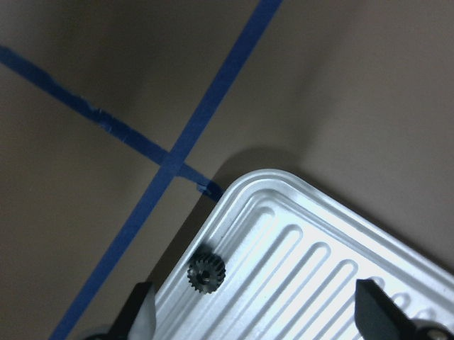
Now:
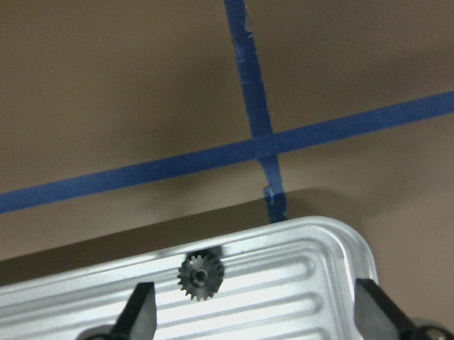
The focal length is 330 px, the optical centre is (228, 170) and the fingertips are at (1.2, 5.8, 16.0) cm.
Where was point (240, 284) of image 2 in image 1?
[238, 259]
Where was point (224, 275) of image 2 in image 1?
[223, 261]
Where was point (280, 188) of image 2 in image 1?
[206, 180]
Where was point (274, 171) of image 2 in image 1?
[192, 173]
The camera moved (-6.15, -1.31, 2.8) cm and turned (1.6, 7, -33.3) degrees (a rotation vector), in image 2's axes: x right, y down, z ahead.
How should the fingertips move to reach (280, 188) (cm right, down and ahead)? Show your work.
Same point in image 1: (206, 180)
Lens distortion: small
Corrected for the turn = (206, 180) rotated by (-1.6, -7, 33.3) degrees = (163, 163)
Shift in x = 163 - 280 = -117 px
Pixels from centre = 163 - 228 = -65 px
Depth = (focal length * move right - pixels from centre * move ahead) / shift = (330 * (-6.15) - (-65) * 2.8) / (-117) = (-2029.5 - (-182)) / (-117) = -1847.5 / (-117) = 15.8 cm
Right of the camera = (x - centre x) * depth / focal length = (280 - 228) * 15.8 / 330 = 2.5 cm
Down from the camera = (y - centre y) * depth / focal length = (188 - 170) * 15.8 / 330 = 0.9 cm
From the fingertips = (right, down, depth) - fingertips = (2.5, 0.9, 15.8) - (1.2, 5.8, 16.0) = (1.3, -4.9, -0.2) cm
Between the fingers? no
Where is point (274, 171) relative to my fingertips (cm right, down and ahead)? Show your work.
Same point in image 1: (192, 173)
Lens distortion: small
Corrected for the turn = (192, 173) rotated by (-1.6, -7, 33.3) degrees = (154, 150)
Shift in x = 154 - 274 = -120 px
Pixels from centre = 154 - 228 = -74 px
Depth = (focal length * move right - pixels from centre * move ahead) / shift = (330 * (-6.15) - (-74) * 2.8) / (-120) = (-2029.5 - (-207.2)) / (-120) = -1822.3 / (-120) = 15.2 cm
Right of the camera = (x - centre x) * depth / focal length = (274 - 228) * 15.2 / 330 = 2.1 cm
Down from the camera = (y - centre y) * depth / focal length = (171 - 170) * 15.2 / 330 = 0.0 cm
From the fingertips = (right, down, depth) - fingertips = (2.1, 0.0, 15.2) - (1.2, 5.8, 16.0) = (0.9, -5.8, -0.8) cm
Between the fingers? no
